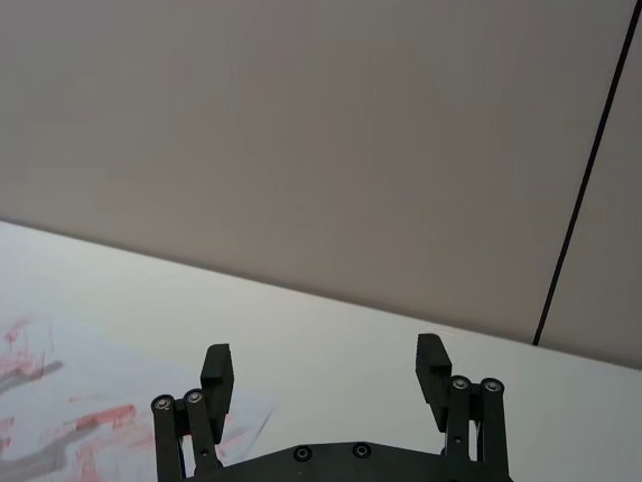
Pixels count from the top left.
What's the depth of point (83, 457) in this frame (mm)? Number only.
295
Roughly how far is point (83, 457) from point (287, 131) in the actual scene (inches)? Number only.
12.8
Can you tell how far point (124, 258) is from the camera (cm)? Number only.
53.3
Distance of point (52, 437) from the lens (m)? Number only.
0.309
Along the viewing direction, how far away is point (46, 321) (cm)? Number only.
42.1
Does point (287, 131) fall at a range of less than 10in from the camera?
No.
